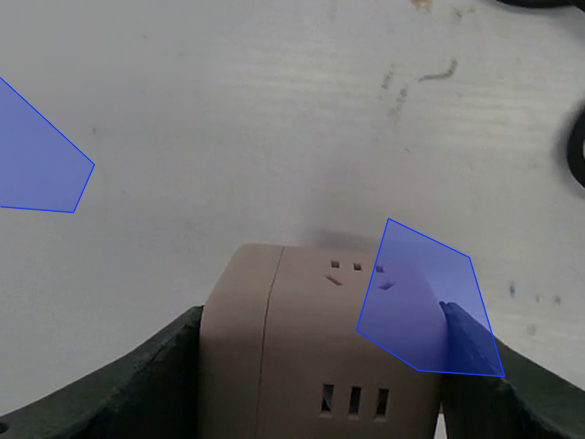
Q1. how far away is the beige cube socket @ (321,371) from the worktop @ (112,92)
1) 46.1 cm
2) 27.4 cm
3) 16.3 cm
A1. 3)

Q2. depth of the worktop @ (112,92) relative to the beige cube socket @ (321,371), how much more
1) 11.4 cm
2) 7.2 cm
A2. 1)

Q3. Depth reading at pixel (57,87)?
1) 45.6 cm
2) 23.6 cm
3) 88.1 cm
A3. 2)

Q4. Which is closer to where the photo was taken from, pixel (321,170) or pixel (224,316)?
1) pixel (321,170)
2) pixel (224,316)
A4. 2)

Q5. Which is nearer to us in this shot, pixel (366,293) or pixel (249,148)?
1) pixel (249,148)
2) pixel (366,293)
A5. 2)

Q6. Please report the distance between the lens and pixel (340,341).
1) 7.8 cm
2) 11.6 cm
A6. 2)

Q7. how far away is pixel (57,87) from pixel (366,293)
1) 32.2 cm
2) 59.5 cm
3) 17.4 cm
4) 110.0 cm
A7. 3)

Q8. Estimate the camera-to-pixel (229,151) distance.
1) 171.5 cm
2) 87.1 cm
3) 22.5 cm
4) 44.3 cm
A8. 3)

